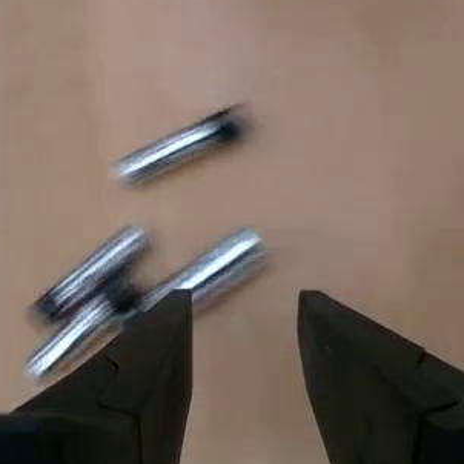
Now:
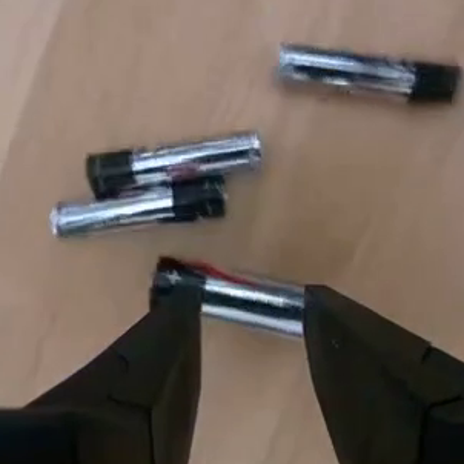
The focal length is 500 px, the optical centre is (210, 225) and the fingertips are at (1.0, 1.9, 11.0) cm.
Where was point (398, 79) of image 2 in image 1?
[201, 137]
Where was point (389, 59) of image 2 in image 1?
[189, 125]
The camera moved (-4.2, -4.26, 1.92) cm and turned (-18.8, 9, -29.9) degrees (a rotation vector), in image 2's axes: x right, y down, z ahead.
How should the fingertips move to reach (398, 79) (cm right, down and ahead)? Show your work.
Same point in image 1: (201, 137)
Lens distortion: small
With the camera's turn undone = (201, 137) rotated by (18.8, -9, 29.9) degrees = (216, -56)
Shift in x = 216 - 398 = -182 px
Pixels from centre = 216 - 210 = 6 px
Depth = (focal length · move right - pixels from centre · move ahead) / shift = (500 · (-4.2) - 6 · 1.92) / (-182) = (-2100 - 11.52) / (-182) = -2111.52 / (-182) = 11.6 cm
Right of the camera = (x - centre x) · depth / focal length = (398 - 210) · 11.6 / 500 = 4.4 cm
Down from the camera = (y - centre y) · depth / focal length = (79 - 225) · 11.6 / 500 = -3.4 cm
From the fingertips = (right, down, depth) - fingertips = (4.4, -3.4, 11.6) - (1.0, 1.9, 11.0) = (3.4, -5.3, 0.6) cm
Between the fingers? no
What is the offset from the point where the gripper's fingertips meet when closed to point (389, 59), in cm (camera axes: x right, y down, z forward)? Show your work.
Same point in image 1: (189, 125)
Lens distortion: small
With the camera's turn undone = (189, 125) rotated by (18.8, -9, 29.9) degrees = (211, -78)
Shift in x = 211 - 389 = -178 px
Pixels from centre = 211 - 210 = 1 px
Depth = (focal length · move right - pixels from centre · move ahead) / shift = (500 · (-4.2) - 1 · 1.92) / (-178) = (-2100 - 1.92) / (-178) = -2101.92 / (-178) = 11.8 cm
Right of the camera = (x - centre x) · depth / focal length = (389 - 210) · 11.8 / 500 = 4.2 cm
Down from the camera = (y - centre y) · depth / focal length = (59 - 225) · 11.8 / 500 = -3.9 cm
From the fingertips = (right, down, depth) - fingertips = (4.2, -3.9, 11.8) - (1.0, 1.9, 11.0) = (3.2, -5.8, 0.8) cm
Between the fingers? no
